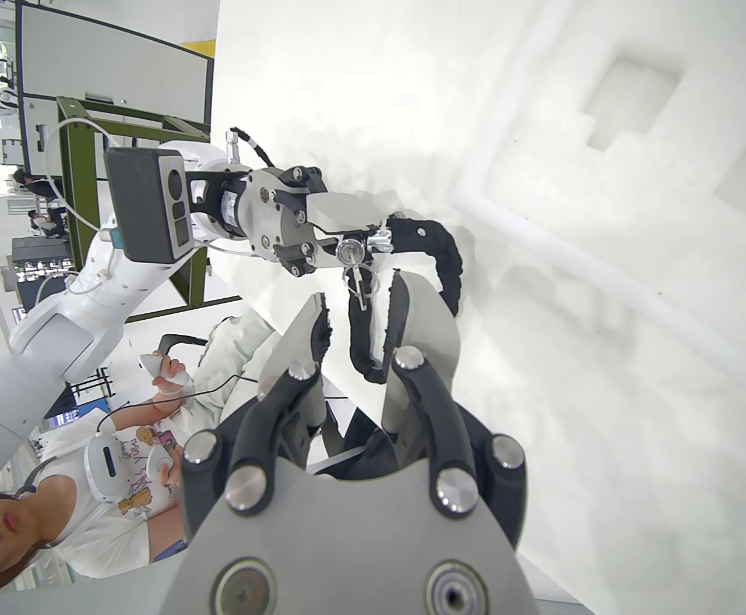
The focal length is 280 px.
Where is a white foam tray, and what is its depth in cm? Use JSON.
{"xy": [581, 232], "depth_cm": 17.4}
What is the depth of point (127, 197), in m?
0.155
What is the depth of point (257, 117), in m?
0.403
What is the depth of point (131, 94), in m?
1.197
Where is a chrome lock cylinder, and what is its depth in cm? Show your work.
Position in the image: (350, 251)
Endpoints: (335, 253), (365, 253)
Span in the image = 365 - 335 = 30 px
Actual span ≈ 2.1 cm
Distance = focal length * actual span / span in the image = 280 * 2.1 / 30 = 19.6 cm
